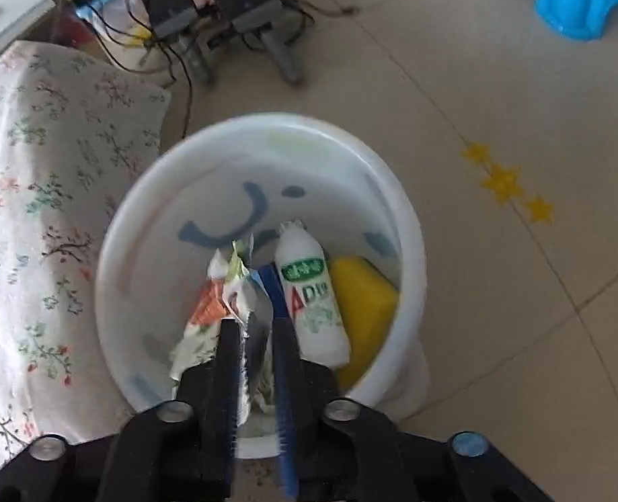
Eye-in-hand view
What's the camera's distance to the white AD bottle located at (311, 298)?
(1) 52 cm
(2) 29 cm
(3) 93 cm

(2)

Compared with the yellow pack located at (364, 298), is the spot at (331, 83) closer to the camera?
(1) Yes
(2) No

(2)

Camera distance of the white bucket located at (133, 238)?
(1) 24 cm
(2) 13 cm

(1)

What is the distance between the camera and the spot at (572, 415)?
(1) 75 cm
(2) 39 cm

(2)

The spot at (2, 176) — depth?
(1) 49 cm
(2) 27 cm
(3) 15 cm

(2)

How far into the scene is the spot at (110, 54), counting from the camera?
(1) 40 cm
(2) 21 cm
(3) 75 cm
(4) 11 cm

(3)

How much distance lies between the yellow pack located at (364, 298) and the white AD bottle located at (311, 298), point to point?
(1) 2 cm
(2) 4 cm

(2)

